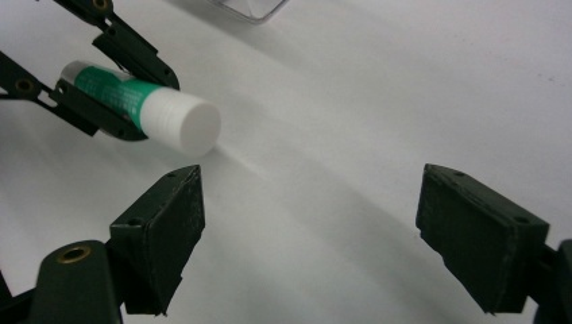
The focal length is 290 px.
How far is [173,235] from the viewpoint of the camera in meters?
0.07

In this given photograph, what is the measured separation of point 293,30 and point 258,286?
6.22 inches

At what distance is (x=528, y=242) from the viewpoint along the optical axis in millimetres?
61

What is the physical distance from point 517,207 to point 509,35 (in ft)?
0.47

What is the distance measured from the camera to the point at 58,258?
0.201ft

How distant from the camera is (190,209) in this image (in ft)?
0.29

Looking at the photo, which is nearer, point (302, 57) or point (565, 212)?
point (565, 212)

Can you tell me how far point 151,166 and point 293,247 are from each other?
3.77 inches

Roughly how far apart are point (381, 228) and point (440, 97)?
0.256ft

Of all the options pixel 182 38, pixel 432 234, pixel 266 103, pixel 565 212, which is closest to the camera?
pixel 432 234

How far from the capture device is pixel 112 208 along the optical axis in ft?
0.54

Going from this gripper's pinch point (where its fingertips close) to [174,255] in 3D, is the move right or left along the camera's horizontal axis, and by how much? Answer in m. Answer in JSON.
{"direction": "left", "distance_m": 0.038}

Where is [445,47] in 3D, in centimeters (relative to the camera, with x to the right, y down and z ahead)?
(9.2, -6.6, 16.7)

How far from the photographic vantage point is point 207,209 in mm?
153

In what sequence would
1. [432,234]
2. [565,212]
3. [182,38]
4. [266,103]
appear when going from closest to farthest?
1. [432,234]
2. [565,212]
3. [266,103]
4. [182,38]

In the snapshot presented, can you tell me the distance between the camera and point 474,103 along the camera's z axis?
150 mm

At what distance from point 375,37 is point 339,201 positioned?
0.11 metres

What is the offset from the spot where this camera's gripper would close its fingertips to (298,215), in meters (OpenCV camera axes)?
(-0.002, 0.017, 0.031)

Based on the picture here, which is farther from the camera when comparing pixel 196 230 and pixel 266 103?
pixel 266 103

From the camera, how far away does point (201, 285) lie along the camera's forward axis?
13.7 centimetres

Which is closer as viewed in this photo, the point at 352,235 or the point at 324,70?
the point at 352,235

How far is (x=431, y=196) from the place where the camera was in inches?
3.51

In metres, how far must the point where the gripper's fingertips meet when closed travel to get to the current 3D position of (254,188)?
0.05

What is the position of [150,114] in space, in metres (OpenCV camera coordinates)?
(-0.056, -0.020, 0.122)

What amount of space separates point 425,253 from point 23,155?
0.25 m

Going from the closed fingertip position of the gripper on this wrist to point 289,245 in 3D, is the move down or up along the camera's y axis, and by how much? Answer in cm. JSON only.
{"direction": "down", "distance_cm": 3.0}

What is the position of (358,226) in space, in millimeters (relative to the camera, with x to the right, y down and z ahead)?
(34, 29, 136)
